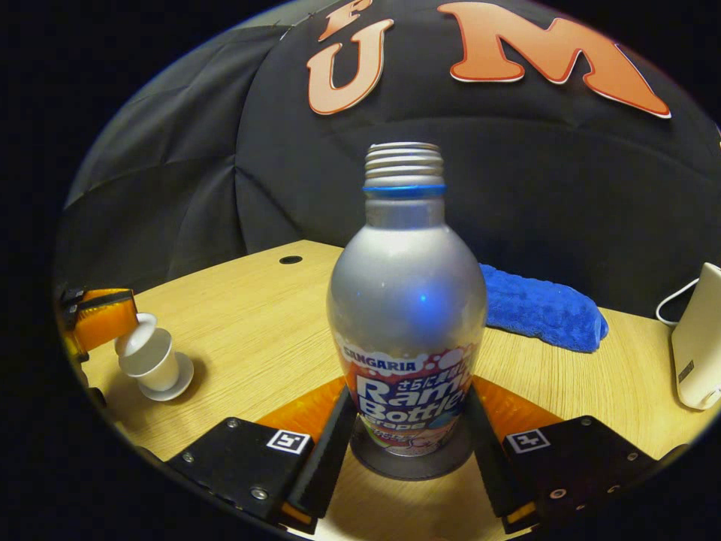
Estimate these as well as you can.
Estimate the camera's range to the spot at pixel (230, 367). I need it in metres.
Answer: Maybe 0.224 metres.
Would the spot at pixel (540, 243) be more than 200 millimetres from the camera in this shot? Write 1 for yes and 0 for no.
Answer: 1
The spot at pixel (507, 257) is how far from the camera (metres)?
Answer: Roughly 0.301 metres.
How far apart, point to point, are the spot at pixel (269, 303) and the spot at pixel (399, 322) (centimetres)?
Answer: roughly 32.2 centimetres
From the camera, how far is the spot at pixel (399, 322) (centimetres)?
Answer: About 6.7 centimetres.
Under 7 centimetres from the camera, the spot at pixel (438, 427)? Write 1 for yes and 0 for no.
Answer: 0
